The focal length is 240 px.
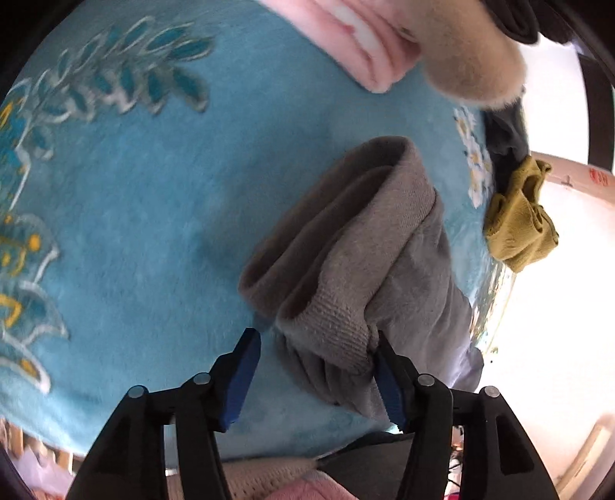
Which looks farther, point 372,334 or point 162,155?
point 372,334

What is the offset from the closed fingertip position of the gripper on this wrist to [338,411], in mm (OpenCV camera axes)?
(31, 108, 72)

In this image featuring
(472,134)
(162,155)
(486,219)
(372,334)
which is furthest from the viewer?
(486,219)

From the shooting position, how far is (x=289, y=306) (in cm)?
8.9

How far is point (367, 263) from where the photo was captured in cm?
9.6

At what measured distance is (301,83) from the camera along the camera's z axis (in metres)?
0.09

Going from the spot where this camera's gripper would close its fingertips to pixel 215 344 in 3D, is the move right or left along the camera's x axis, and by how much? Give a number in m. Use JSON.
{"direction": "left", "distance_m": 0.047}

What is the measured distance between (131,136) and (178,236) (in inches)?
1.87

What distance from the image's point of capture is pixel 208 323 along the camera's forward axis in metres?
0.11

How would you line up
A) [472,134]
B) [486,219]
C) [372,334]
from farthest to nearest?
[486,219] > [472,134] > [372,334]

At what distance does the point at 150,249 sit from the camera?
8.1 cm

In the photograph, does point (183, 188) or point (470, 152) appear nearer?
point (183, 188)

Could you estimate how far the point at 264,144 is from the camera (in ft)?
0.31

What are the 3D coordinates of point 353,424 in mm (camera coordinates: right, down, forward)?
(55, 190, 237)

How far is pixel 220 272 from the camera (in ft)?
0.34

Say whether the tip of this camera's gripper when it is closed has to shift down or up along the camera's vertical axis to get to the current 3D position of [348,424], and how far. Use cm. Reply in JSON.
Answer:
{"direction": "down", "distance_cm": 14.6}

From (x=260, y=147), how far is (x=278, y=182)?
0.75 inches

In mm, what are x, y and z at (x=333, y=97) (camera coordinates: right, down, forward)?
(14, -95, 107)

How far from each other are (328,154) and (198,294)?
0.316ft

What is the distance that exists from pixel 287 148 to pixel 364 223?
5.2 centimetres

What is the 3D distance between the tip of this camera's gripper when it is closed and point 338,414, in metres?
0.14

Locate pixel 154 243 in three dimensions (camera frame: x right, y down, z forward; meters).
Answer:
(-0.063, -0.010, 0.082)

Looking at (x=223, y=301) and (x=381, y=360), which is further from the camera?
(x=223, y=301)

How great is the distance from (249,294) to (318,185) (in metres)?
0.07

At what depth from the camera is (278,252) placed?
0.11 meters

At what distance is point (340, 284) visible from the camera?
0.280 feet

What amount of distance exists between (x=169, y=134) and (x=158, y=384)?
12.3 cm
